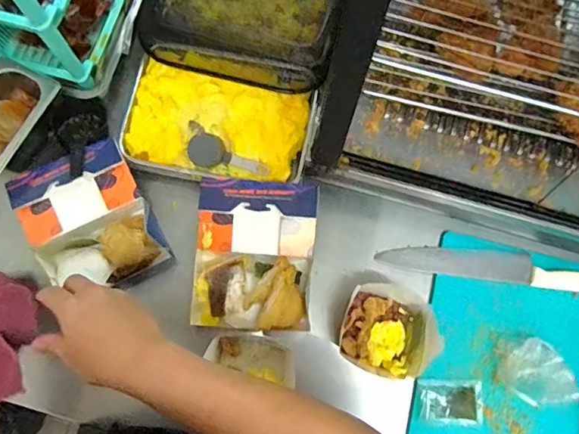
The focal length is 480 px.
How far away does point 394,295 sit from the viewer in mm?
717

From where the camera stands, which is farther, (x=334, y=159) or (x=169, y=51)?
(x=169, y=51)

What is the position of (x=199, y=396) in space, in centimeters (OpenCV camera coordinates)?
(-8.3, 16.5, 43.7)

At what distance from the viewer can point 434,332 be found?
0.648m

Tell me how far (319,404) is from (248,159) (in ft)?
1.414

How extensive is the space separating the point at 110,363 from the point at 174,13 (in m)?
0.631

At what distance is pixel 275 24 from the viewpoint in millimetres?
853

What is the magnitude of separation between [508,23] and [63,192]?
0.675m

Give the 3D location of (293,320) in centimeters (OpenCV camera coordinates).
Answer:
(0.6, 15.5, 71.4)

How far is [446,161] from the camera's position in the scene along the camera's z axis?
0.680 meters

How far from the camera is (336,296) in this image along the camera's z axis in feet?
2.729

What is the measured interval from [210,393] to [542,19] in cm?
62.8

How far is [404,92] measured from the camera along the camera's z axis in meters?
0.705

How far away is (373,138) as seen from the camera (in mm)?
681

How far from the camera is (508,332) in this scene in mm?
732

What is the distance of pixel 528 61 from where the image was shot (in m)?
0.645

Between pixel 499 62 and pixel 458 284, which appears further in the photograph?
pixel 458 284

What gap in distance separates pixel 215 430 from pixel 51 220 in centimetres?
44.7

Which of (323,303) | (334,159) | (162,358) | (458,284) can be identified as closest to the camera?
(162,358)

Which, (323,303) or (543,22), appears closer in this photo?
(543,22)

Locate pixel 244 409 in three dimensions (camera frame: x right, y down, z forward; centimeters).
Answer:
(-4.1, 17.4, 43.0)

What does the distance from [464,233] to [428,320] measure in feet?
0.654

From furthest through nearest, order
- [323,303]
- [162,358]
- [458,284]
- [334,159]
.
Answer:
1. [323,303]
2. [458,284]
3. [334,159]
4. [162,358]
